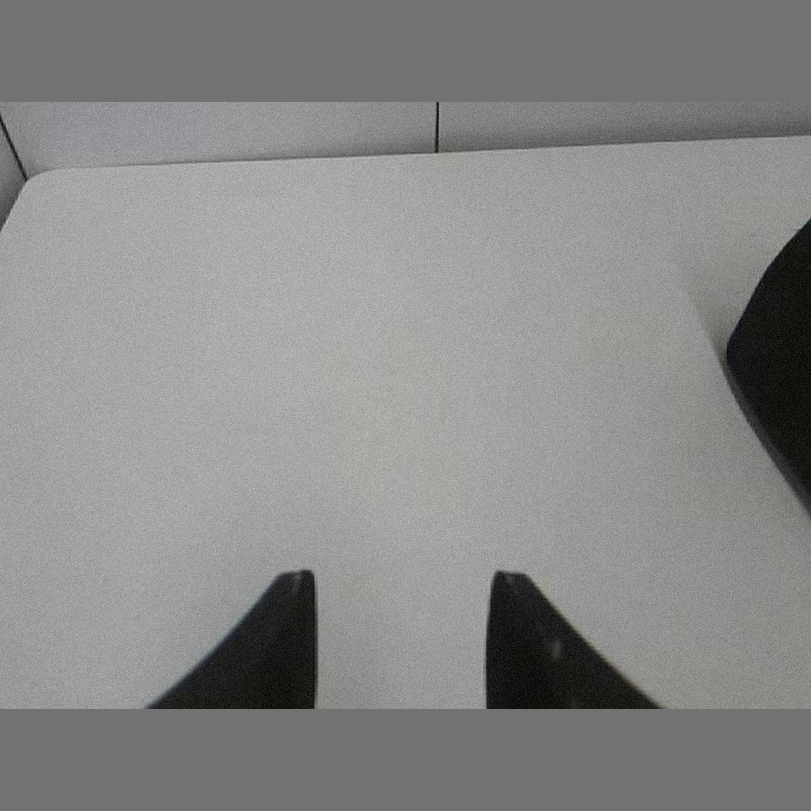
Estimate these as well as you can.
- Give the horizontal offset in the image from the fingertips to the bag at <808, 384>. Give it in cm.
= right: 20.2
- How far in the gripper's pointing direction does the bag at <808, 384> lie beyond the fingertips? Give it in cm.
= 24.5
